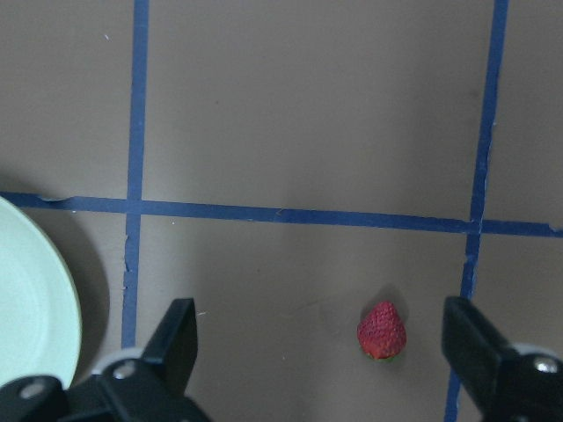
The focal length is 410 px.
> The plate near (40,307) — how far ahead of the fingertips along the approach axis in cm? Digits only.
10.6
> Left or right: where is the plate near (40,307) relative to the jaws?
left
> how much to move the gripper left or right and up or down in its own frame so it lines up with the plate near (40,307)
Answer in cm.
left: 18.2 / down: 5.1
